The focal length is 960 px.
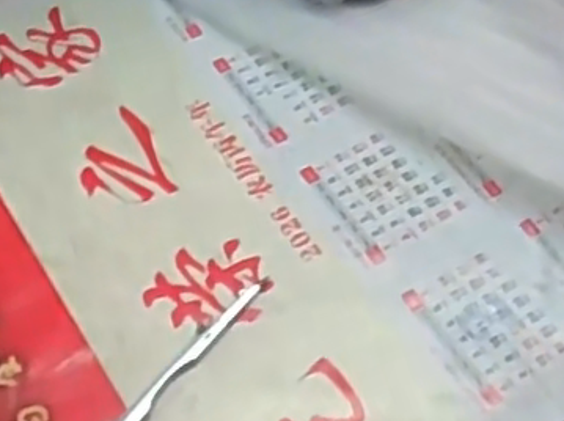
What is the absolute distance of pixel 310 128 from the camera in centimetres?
48.4

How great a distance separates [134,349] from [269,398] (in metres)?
0.061

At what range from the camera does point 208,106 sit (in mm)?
488

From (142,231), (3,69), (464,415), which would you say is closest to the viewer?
(464,415)

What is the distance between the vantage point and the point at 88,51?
0.504 meters

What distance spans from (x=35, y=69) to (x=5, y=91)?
0.066ft

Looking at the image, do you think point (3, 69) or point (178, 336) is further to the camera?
point (3, 69)

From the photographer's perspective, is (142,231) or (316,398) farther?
(142,231)

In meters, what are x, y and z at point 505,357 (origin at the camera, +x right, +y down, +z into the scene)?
(0.097, 0.063, 0.418)

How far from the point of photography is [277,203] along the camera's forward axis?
17.98 inches

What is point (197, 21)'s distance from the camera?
1.704 ft

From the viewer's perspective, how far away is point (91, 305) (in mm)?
424

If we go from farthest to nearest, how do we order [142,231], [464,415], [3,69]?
[3,69] > [142,231] > [464,415]

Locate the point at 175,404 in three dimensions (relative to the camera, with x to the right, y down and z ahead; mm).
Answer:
(-43, 79, 398)

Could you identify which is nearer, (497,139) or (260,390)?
(260,390)

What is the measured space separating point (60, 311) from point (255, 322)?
0.278 feet

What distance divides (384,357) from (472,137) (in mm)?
133

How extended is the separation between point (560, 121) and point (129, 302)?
232mm

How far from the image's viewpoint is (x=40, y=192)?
0.454 meters

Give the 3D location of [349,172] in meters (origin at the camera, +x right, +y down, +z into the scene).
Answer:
(0.033, -0.019, 0.470)

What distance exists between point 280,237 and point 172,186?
0.192 ft

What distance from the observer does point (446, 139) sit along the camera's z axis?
0.484m

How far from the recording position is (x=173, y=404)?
1.304 ft
